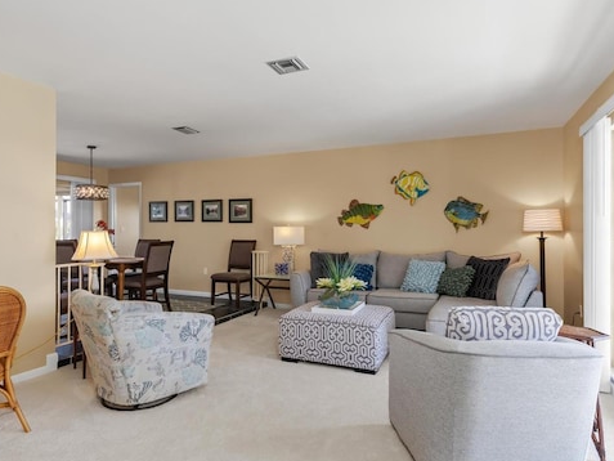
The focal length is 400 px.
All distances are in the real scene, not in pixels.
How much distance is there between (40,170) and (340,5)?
2923 millimetres

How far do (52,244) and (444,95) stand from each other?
3.92 metres

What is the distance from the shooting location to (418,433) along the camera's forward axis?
2.10 metres

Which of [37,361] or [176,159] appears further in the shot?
[176,159]

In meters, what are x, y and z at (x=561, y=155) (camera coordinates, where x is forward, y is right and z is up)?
(5.11, 3.17, 0.94)

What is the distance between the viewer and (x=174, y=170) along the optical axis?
7.54m

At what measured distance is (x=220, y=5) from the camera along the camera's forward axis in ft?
7.36

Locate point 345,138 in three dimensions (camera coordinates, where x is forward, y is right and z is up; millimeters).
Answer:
(5600, 533, 1291)

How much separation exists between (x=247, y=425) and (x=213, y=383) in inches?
31.3

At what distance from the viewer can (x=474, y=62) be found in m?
3.08

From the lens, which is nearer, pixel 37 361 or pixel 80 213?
pixel 37 361

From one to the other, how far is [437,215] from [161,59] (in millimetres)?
4159

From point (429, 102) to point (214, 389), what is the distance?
11.0 feet

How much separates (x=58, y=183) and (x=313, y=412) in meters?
7.06

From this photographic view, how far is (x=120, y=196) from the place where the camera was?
28.4 feet

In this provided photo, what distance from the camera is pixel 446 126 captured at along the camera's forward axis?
5.04 m

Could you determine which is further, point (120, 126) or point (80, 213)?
point (80, 213)

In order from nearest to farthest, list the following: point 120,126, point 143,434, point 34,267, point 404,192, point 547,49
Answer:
point 143,434, point 547,49, point 34,267, point 120,126, point 404,192

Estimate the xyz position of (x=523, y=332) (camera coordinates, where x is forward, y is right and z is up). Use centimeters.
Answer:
(198, 104, -50)

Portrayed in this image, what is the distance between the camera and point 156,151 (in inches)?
251

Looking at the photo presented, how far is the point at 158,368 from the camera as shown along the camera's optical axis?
9.18ft

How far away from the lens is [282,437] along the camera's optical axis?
8.02 feet

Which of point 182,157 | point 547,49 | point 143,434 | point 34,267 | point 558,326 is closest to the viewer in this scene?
point 558,326
